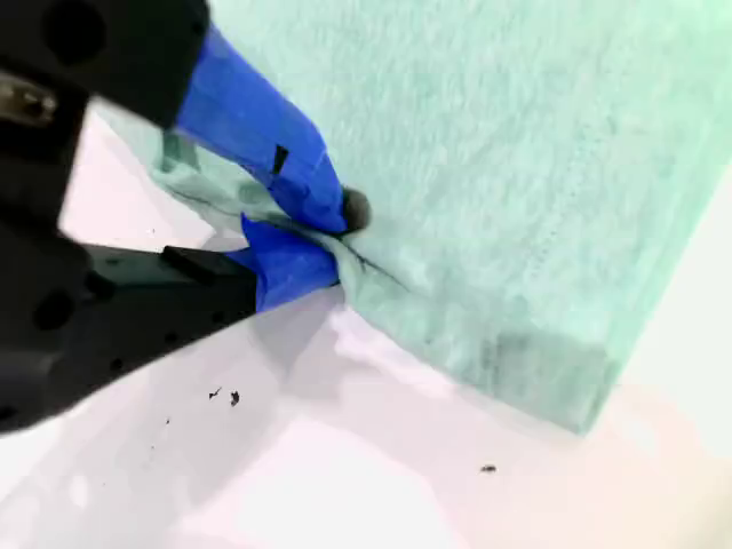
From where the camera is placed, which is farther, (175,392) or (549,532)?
(175,392)

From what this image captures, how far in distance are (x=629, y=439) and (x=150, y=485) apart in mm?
125

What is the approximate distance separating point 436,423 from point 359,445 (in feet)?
0.067

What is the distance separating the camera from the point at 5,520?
162 mm

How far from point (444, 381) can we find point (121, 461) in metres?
0.103

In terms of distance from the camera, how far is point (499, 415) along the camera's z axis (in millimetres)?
105

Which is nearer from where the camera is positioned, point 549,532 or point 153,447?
point 549,532

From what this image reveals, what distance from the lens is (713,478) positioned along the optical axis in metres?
0.090

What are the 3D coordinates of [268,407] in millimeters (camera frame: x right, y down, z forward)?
(-32, 41, 129)

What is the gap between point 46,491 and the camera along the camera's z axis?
0.156 m

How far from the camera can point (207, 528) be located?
5.17 inches

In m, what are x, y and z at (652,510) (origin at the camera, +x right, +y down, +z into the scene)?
(0.048, 0.050, 0.093)

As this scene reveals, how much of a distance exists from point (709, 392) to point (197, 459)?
4.86 inches

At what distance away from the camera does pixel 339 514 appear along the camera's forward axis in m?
0.118

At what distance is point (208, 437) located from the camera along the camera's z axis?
13.5cm

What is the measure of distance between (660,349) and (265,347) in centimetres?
9.3

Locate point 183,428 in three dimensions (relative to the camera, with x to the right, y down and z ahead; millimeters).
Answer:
(-58, 50, 139)

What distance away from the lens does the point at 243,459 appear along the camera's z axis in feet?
0.427

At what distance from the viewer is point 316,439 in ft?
0.403

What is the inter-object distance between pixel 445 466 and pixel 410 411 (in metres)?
0.014

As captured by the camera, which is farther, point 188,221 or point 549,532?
point 188,221
